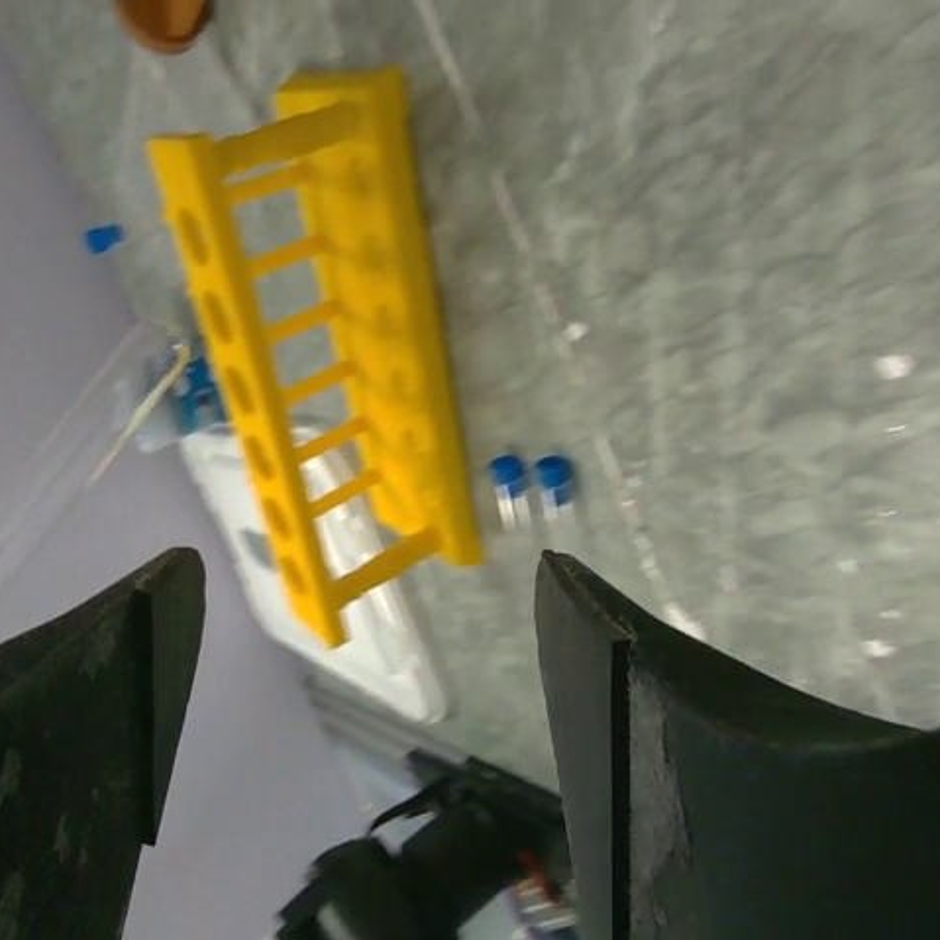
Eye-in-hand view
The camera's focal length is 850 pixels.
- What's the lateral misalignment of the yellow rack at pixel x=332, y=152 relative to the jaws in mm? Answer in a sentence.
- For the fingers to line up with the yellow rack at pixel x=332, y=152, the hand should shift 24 mm left.
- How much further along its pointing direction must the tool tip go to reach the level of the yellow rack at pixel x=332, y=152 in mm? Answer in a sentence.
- Along the gripper's pointing direction, the yellow rack at pixel x=332, y=152 lies ahead of the fingertips by 245 mm.
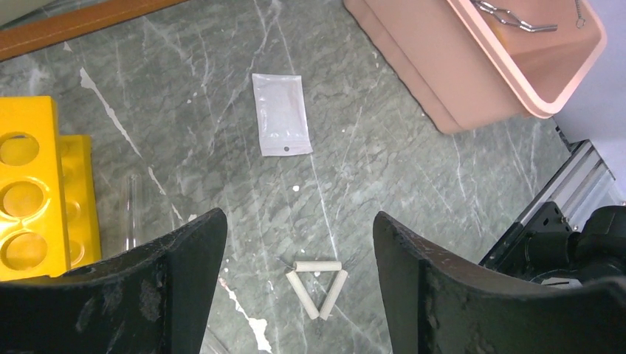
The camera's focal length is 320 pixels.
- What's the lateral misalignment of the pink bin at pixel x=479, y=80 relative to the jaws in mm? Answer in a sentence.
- For the fingers to line up with the pink bin at pixel x=479, y=80, the hand should shift 187 mm right.
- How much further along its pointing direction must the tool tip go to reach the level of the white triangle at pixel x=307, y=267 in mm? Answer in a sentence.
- Along the gripper's pointing direction, the white triangle at pixel x=307, y=267 lies ahead of the fingertips by 56 mm.
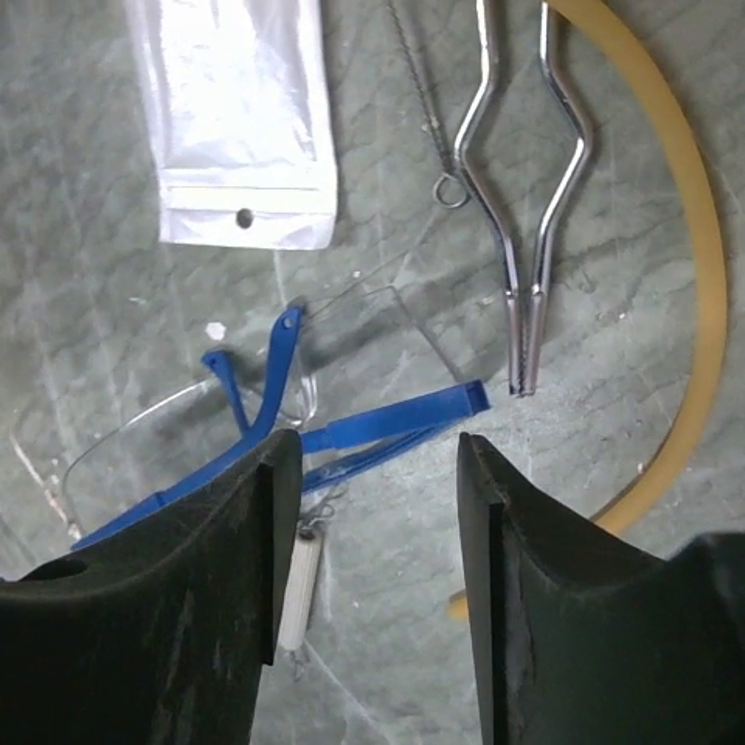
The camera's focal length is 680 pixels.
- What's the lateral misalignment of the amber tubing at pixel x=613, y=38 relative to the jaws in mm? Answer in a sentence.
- For the fingers to line up with the amber tubing at pixel x=613, y=38, the hand should shift 55 mm right.
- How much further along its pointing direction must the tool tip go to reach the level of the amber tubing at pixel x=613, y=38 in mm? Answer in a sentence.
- Along the gripper's pointing direction, the amber tubing at pixel x=613, y=38 lies ahead of the fingertips by 80 mm.
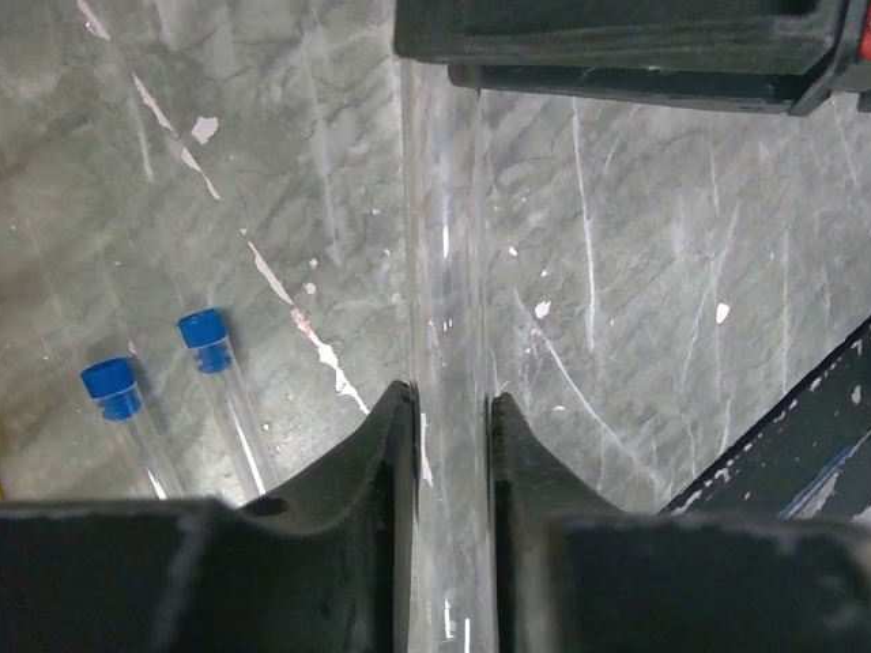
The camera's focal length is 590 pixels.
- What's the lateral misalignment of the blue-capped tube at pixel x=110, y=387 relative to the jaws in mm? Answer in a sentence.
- For the fingers to line up with the blue-capped tube at pixel x=110, y=387, the hand should shift 108 mm left.
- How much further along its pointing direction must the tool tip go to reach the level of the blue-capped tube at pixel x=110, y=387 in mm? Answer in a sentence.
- Along the gripper's pointing direction, the blue-capped tube at pixel x=110, y=387 lies ahead of the fingertips by 17 mm.
